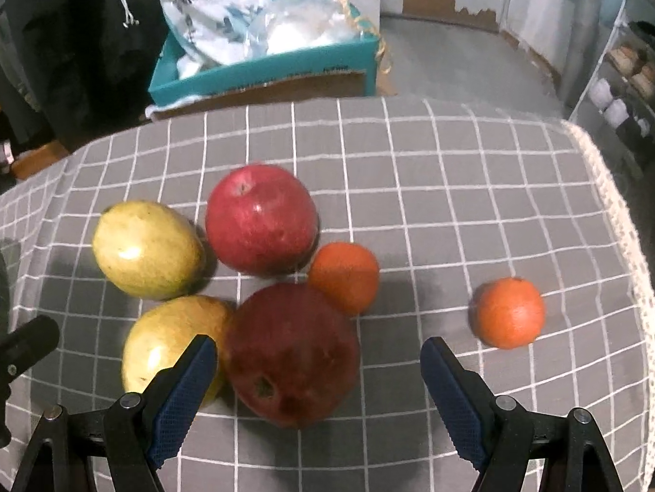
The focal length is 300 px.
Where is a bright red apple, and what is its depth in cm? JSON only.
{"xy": [261, 220], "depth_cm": 15.5}
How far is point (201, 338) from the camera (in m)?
0.100
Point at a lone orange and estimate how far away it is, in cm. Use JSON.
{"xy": [508, 312], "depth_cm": 14.4}
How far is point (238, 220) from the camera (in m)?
0.157
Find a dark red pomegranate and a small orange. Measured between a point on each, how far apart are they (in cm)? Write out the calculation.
Dark red pomegranate: at (292, 351), depth ≈ 12.4 cm
Small orange: at (345, 276), depth ≈ 16.2 cm
Gap in the image plane ≈ 4.0 cm
Depth gap = 16.2 - 12.4 = 3.8 cm
Straight-line distance = sqrt(gap in the image plane^2 + depth gap^2) = sqrt(4.0^2 + 3.8^2) = 5.5 cm
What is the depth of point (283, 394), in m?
0.121
